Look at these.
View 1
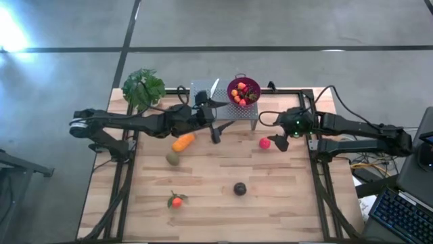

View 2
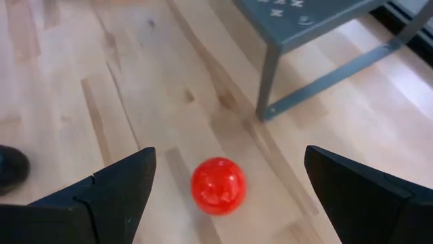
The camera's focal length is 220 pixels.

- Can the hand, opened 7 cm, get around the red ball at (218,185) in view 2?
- Yep.
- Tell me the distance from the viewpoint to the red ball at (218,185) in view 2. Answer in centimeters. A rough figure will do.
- 20 cm.
